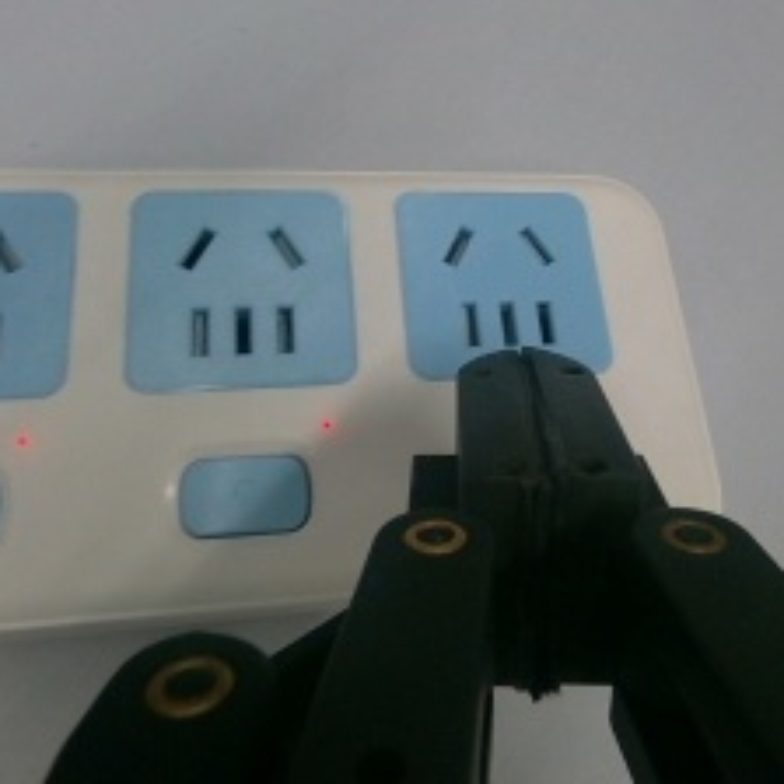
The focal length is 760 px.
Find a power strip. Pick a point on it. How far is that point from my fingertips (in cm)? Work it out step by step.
Where the fingertips would meet: at (513, 414), depth ≈ 11.4 cm
Power strip: at (78, 386), depth ≈ 11.0 cm
Forward = object depth − fingertip depth = 11.0 − 11.4 = -0.4 cm
Right of the fingertips ≈ -6.3 cm
Down from the fingertips ≈ -0.4 cm
Straight-line distance = √(forward² + right² + down²) = √((-0.4)² + (-6.3)² + (-0.4)²) = 6.3 cm
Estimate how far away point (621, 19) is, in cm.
19.6
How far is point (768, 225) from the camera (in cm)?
18.1
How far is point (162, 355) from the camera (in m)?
0.113
